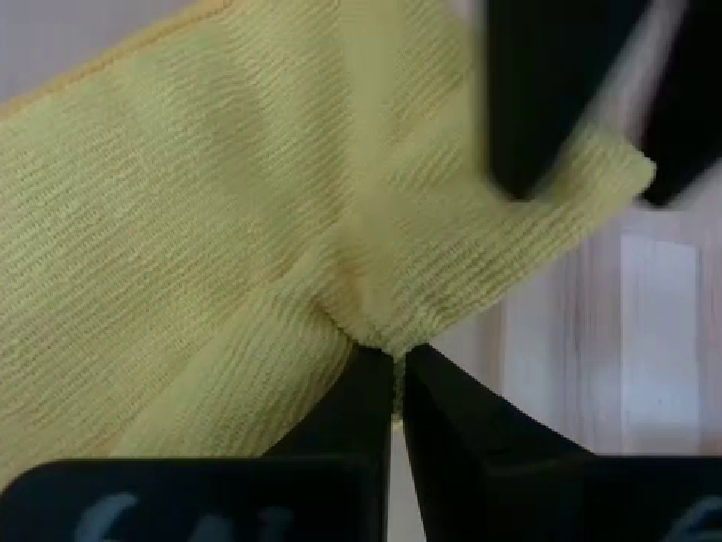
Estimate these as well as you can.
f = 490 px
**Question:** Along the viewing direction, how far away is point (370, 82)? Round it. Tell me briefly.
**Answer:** Point (370, 82) appears at a camera distance of 5 inches.

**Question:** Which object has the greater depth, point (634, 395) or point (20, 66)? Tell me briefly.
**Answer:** Comparing point (634, 395) with point (20, 66), the object at greater depth is point (634, 395).

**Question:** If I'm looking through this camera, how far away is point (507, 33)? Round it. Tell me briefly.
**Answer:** Seen from the camera, point (507, 33) lies at a depth of 3 inches.

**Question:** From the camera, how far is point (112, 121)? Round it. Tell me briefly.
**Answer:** From the viewpoint of this photo, point (112, 121) is 4 inches away.

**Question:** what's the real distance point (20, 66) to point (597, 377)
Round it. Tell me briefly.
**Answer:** The real-world distance between point (20, 66) and point (597, 377) is approximately 7 inches.

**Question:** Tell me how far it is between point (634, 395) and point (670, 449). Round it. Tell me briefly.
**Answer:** From point (634, 395) to point (670, 449) it is 1 inch.

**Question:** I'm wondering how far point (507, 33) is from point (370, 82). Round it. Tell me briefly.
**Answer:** The Euclidean distance from point (370, 82) to point (507, 33) measures 2 inches.

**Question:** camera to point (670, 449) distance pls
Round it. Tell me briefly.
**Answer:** Point (670, 449) appears at a camera distance of 6 inches.

